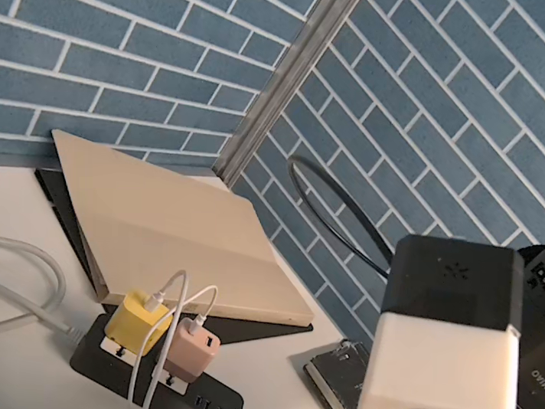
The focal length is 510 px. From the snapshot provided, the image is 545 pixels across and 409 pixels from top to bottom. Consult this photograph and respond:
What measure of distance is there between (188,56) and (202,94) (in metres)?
0.077

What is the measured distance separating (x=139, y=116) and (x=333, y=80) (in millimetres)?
292

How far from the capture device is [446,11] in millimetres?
753

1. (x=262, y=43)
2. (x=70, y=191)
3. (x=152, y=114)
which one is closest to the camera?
(x=70, y=191)

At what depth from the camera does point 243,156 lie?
91.8 cm

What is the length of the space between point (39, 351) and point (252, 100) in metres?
0.533

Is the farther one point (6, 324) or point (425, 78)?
point (425, 78)

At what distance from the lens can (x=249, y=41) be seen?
0.786 metres

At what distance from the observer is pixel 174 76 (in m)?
0.737

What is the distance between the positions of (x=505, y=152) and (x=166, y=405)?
1.773ft

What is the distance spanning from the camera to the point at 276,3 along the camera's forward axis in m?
0.769

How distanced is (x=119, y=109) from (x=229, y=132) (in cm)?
22.7

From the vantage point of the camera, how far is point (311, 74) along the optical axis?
0.864 meters

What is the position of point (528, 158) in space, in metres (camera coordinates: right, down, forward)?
(0.349, -0.058, 0.691)

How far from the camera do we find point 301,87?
2.868 feet

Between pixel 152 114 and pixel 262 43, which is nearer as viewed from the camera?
pixel 152 114

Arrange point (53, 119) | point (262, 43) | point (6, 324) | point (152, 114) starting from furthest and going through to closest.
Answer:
point (262, 43) > point (152, 114) > point (53, 119) > point (6, 324)

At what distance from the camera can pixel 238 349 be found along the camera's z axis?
601 millimetres

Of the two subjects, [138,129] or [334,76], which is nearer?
[138,129]

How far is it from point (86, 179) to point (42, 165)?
0.065 meters

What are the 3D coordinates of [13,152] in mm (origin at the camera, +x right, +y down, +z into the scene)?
(-283, -45, 652)

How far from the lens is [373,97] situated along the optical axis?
0.811 m

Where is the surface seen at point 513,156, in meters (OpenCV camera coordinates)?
(0.332, -0.060, 0.701)
